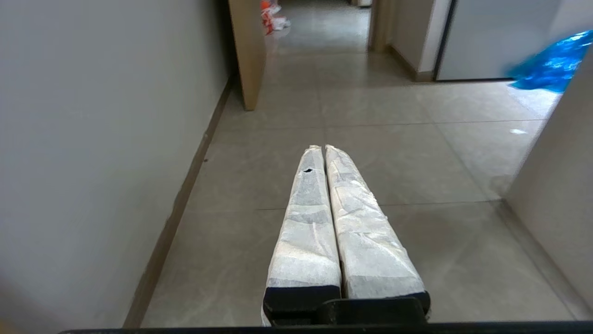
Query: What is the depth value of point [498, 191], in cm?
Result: 121.7 cm.
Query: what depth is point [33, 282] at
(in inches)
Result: 20.0 in.
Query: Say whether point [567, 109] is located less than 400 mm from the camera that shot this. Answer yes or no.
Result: No.
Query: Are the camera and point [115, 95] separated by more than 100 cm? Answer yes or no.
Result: No.
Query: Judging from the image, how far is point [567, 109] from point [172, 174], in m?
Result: 1.280 m.
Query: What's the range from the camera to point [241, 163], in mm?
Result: 1416 mm.
